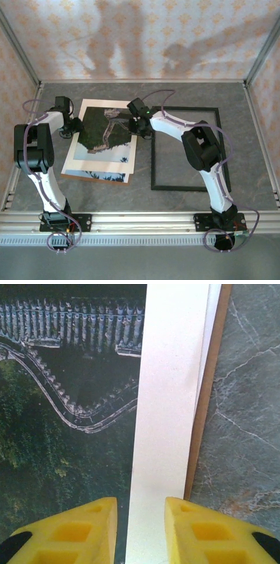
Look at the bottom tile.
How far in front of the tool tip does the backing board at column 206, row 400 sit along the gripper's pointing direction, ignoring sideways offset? Around 21 mm to go.
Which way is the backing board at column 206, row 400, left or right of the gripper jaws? Pretty sure it's right.
